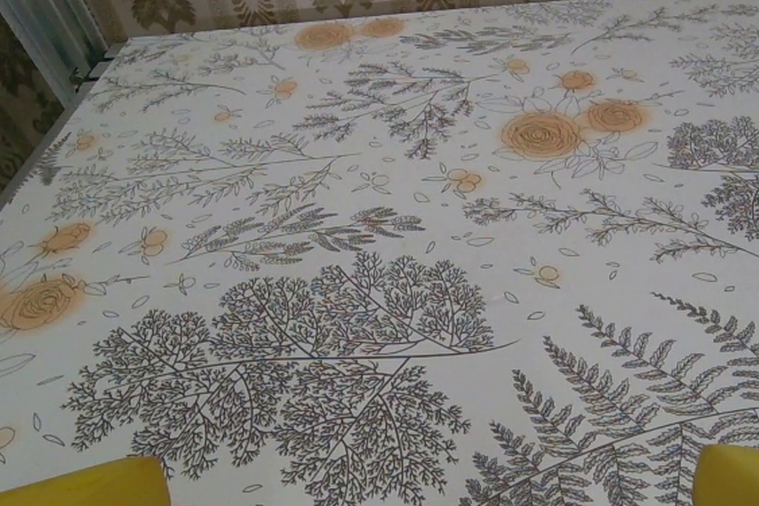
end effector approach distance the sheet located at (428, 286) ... 11.9 centimetres
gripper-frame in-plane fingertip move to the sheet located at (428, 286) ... right 0.3 centimetres, down 2.0 centimetres
